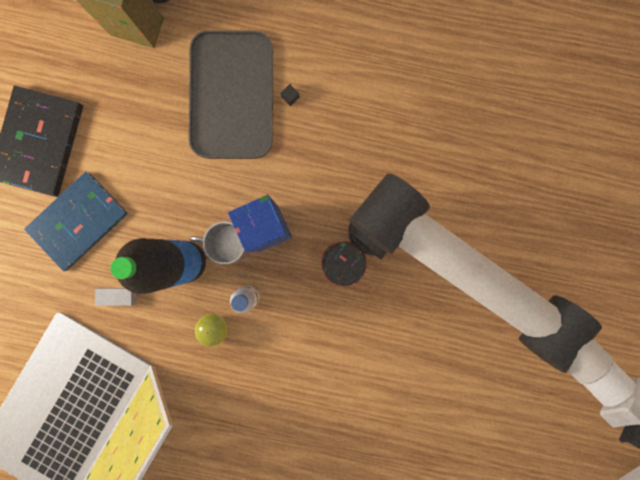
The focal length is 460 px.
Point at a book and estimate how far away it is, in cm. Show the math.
Position in the image: (75, 221)
Edges: (44, 251), (107, 191)
Span in pixels = √((107 − 44)² + (251 − 191)²) = 87 px
True span ≈ 17.7 cm
Distance from the camera = focal length × true span ÷ span in pixels = 460 × 17.7 ÷ 87 = 93.6 cm
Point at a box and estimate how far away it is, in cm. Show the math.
Position in the image: (259, 224)
Edges: (237, 234), (281, 215)
Span in pixels = √((281 − 237)² + (234 − 215)²) = 48 px
True span ≈ 7.8 cm
Distance from the camera = focal length × true span ÷ span in pixels = 460 × 7.8 ÷ 48 = 74.8 cm
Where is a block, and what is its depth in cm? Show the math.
Position in the image: (114, 297)
Edges: (95, 297), (135, 297)
Span in pixels = 135 − 95 = 40 px
True span ≈ 7.9 cm
Distance from the camera = focal length × true span ÷ span in pixels = 460 × 7.9 ÷ 40 = 90.8 cm
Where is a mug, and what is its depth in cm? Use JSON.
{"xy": [222, 243], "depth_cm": 95.0}
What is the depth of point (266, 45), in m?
0.960
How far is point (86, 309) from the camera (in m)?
0.950
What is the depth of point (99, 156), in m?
0.956
